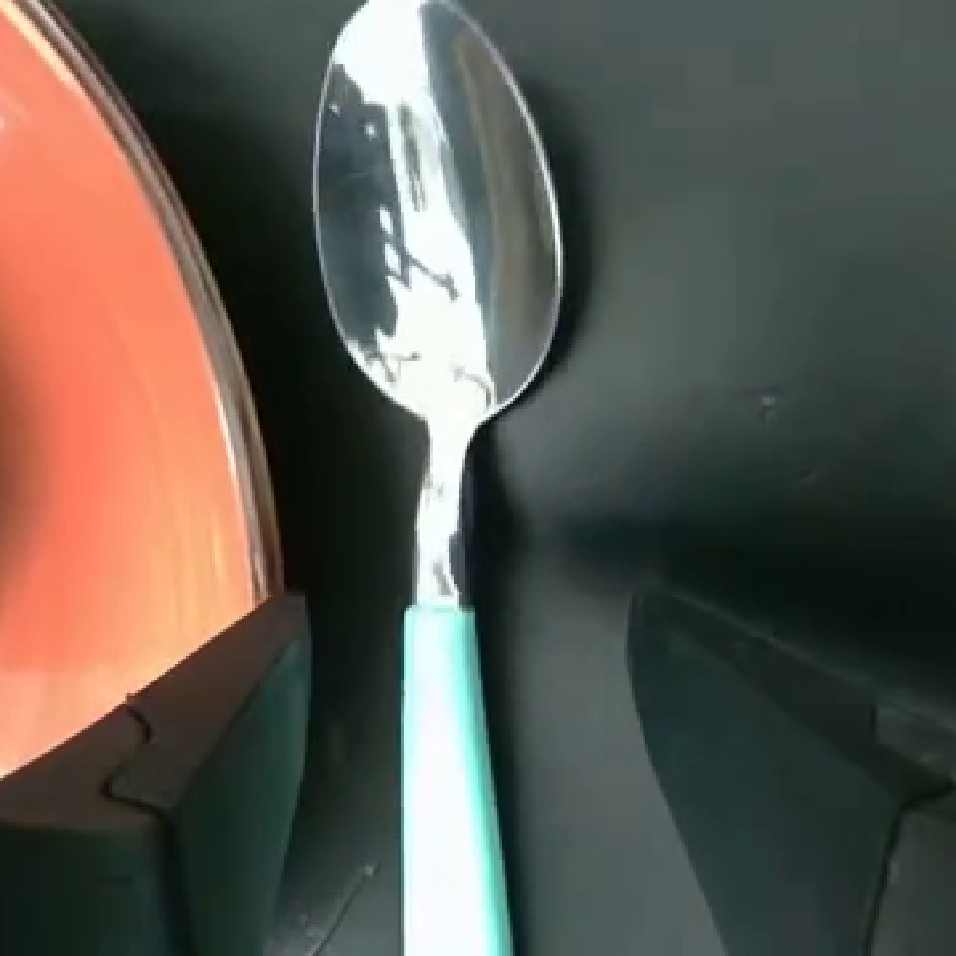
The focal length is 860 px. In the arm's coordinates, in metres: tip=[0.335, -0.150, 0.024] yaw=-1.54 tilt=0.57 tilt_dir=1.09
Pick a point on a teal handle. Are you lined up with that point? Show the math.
Teal handle: pixel (444, 771)
Spot straight below the gripper: (523, 611)
Offset right in the picture ≈ -0.008 m
Offset up in the picture ≈ -0.022 m
Picture right, in the arm's axes = (cos(yaw), sin(yaw)) = (cos(-1.54), sin(-1.54)) = (0.031, -1.000)
Picture up, in the arm's axes = (-sin(yaw), cos(yaw)) = (1.000, 0.031)
Move = offset right × picture right + offset up × picture up = -0.008 × (0.031, -1.000) + (-0.022) × (1.000, 0.031) = (-0.022, 0.007) m
Target = tip + move = (0.335, -0.150) + (-0.022, 0.007) = (0.313, -0.143) m
Length of the move = √((-0.022)² + 0.007²) = 0.023 m
Lined up (within 0.02 m)? 0.023 ≥ 0.02, so no
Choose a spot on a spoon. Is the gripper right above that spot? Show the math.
Spoon: pixel (442, 240)
Spot straight below the gripper: (523, 611)
Offset right in the picture ≈ -0.007 m
Offset up in the picture ≈ 0.051 m
Picture right, in the arm's axes = (cos(yaw), sin(yaw)) = (cos(-1.54), sin(-1.54)) = (0.031, -1.000)
Picture up, in the arm's axes = (-sin(yaw), cos(yaw)) = (1.000, 0.031)
Move = offset right × picture right + offset up × picture up = -0.007 × (0.031, -1.000) + 0.051 × (1.000, 0.031) = (0.051, 0.009) m
Target = tip + move = (0.335, -0.150) + (0.051, 0.009) = (0.386, -0.141) m
Length of the move = √(0.051² + 0.009²) = 0.052 m
Lined up (within 0.02 m)? 0.052 ≥ 0.02, so no
